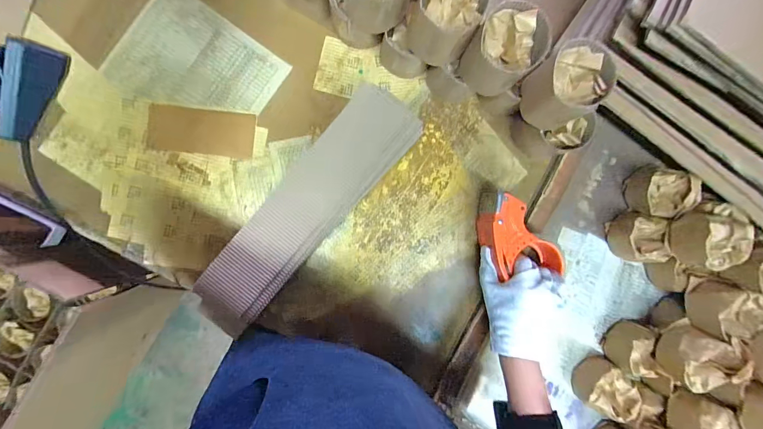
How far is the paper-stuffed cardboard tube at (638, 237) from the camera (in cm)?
50.8
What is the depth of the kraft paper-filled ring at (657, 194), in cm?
51.1
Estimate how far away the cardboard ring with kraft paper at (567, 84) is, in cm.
41.9
